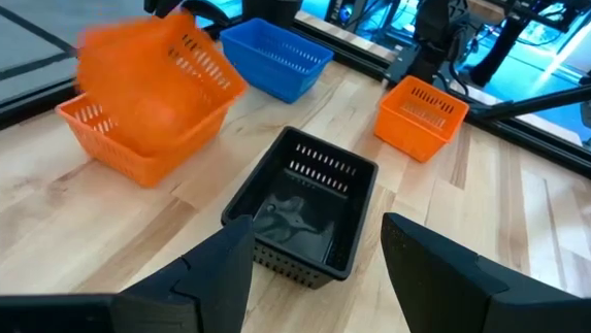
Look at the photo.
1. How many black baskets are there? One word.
One
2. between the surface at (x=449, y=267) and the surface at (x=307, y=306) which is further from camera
The surface at (x=307, y=306)
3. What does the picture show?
Plastic baskets in several colors sit on a light wooden surface, with dark gripper fingers at the bottom edge and robotic equipment in the background.
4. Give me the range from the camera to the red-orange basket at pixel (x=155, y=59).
32.4 cm
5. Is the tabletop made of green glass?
No, the tabletop looks like light wood.
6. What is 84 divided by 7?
It's 12
